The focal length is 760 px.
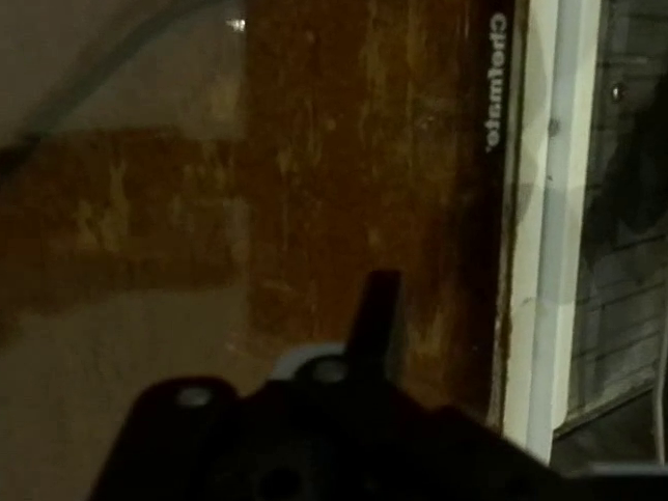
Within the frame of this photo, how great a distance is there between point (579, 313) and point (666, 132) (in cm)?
7.9

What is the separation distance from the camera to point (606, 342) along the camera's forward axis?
287mm

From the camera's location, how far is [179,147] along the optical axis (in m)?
0.19

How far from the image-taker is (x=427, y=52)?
227 millimetres

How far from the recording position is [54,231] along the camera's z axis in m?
0.18

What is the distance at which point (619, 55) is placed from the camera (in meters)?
0.25

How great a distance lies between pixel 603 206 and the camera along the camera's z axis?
0.867ft

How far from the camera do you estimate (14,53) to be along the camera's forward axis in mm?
168

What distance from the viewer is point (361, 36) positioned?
8.37 inches

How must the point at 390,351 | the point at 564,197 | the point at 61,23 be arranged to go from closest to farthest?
the point at 390,351
the point at 61,23
the point at 564,197

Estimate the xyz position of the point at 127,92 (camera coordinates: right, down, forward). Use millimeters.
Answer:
(-46, -36, 182)

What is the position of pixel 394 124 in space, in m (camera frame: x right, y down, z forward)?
(0.018, -0.038, 0.227)

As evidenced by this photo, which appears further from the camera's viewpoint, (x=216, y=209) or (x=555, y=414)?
(x=555, y=414)

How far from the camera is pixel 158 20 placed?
7.15 inches

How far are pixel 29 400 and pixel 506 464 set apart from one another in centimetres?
13.6

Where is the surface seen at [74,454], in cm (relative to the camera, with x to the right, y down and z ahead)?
(-6.1, 4.9, 20.0)

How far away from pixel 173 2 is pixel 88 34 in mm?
21

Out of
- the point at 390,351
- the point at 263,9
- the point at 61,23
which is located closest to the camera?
the point at 390,351

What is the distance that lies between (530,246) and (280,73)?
0.09 m

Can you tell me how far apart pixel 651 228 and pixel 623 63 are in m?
0.07

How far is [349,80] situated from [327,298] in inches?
2.52

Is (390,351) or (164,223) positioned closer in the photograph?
(390,351)

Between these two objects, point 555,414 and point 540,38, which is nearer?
point 540,38
